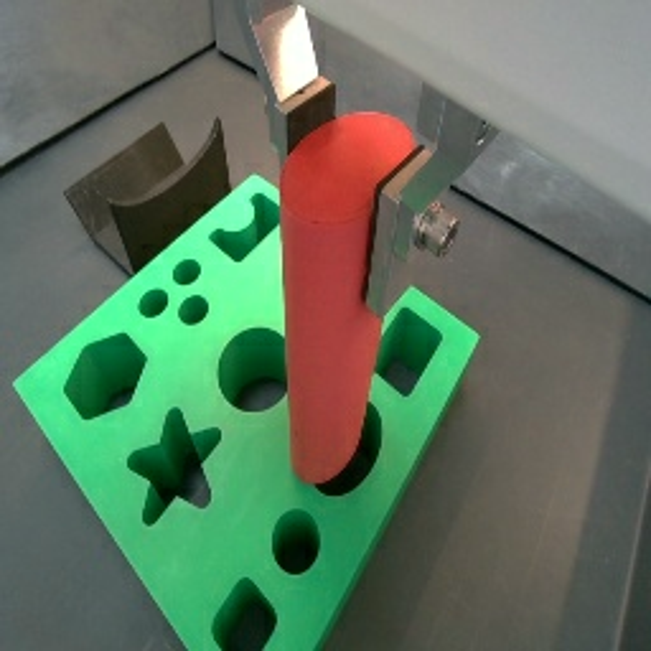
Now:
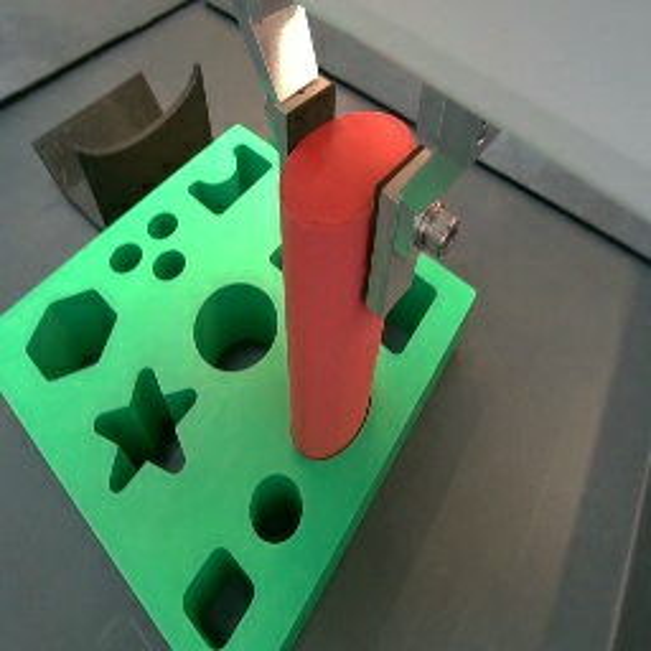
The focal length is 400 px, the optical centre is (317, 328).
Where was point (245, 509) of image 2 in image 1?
[267, 543]
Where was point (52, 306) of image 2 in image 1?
[86, 349]
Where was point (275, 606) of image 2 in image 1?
[297, 632]
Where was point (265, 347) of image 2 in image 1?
[283, 388]
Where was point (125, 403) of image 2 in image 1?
[156, 441]
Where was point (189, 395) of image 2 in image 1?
[214, 434]
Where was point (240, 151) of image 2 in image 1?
[257, 200]
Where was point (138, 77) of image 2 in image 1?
[160, 127]
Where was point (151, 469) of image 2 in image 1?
[181, 504]
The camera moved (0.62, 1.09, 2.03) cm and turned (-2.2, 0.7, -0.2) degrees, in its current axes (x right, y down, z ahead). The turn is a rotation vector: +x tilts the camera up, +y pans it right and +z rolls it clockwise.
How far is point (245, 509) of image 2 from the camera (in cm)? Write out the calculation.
Same point in image 1: (267, 543)
Lens distortion: small, but non-square pixels can throw off triangulation
Estimated depth ≈ 20.2 cm
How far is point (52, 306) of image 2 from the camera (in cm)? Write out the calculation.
Same point in image 1: (86, 349)
Lens distortion: small
Corrected for the turn = (86, 349) rotated by (2.2, -0.7, 0.2) degrees = (80, 333)
Disparity in x = 80 - 52 = 28 px
Pixels from centre = 80 - 317 = -237 px
Depth = (focal length × move right - pixels from centre × move ahead) / disparity = (400 × 0.62 - (-237) × 2.03) / 28 = (248 - (-481.11)) / 28 = 729.11 / 28 = 26.0 cm
